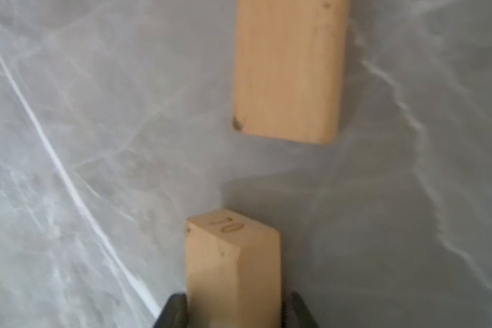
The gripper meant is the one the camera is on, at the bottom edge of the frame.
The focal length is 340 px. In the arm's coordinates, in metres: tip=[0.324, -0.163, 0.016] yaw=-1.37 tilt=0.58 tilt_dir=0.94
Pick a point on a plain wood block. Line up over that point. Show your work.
Plain wood block: pixel (230, 260)
Where the gripper would land: (233, 315)
Gap right in the picture ≈ 0.005 m
Gap up in the picture ≈ 0.020 m
Picture right, in the arm's axes = (cos(yaw), sin(yaw)) = (cos(-1.37), sin(-1.37)) = (0.199, -0.980)
Picture up, in the arm's axes = (-sin(yaw), cos(yaw)) = (0.980, 0.199)
Move = gap right × picture right + gap up × picture up = 0.005 × (0.199, -0.980) + 0.020 × (0.980, 0.199) = (0.021, -0.001) m
New position = tip + move = (0.324, -0.163) + (0.021, -0.001) = (0.345, -0.164) m
Length of the move = √(0.021² + (-0.001)²) = 0.021 m
Already lined up (within 0.02 m)? 0.021 ≥ 0.02, so no
